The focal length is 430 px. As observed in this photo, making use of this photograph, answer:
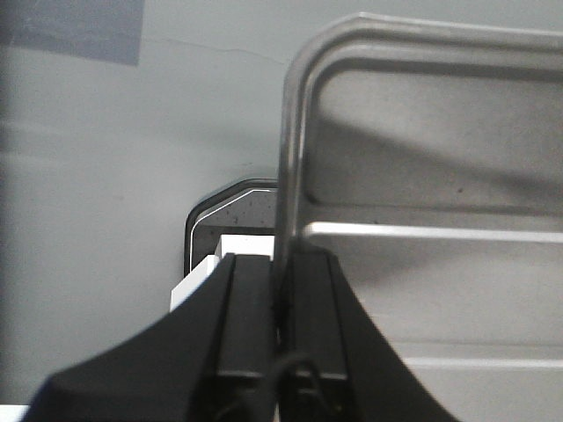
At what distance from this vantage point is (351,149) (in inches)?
5.60

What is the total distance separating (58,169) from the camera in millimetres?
901

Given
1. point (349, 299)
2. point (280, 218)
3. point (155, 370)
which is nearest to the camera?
point (155, 370)

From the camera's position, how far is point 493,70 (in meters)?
0.140

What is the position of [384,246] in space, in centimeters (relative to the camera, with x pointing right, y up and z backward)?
(3.8, -1.8, -14.5)

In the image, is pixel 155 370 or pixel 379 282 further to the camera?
pixel 379 282

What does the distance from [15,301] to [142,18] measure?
0.719 metres

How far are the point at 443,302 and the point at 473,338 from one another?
3.0cm

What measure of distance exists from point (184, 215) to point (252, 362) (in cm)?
97.0

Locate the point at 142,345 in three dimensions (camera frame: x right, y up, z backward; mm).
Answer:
(-22, -27, -76)

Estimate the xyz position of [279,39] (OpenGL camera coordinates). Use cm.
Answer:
(2.0, 36.4, -105.0)

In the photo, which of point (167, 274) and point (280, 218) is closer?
point (280, 218)

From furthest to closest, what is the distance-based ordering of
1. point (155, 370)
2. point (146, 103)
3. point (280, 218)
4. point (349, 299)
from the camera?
point (146, 103)
point (280, 218)
point (349, 299)
point (155, 370)

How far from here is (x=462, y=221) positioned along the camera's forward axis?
0.152 m

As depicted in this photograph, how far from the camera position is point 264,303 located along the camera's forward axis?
104 mm

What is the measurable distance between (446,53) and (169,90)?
0.841 m

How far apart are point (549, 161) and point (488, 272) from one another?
4.5 centimetres

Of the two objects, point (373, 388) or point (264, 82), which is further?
point (264, 82)

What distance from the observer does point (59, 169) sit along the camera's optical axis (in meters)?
0.901

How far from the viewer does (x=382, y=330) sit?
0.170m

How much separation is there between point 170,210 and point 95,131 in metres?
0.230

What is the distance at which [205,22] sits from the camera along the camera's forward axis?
36.89 inches

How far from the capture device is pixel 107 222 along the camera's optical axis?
930 mm
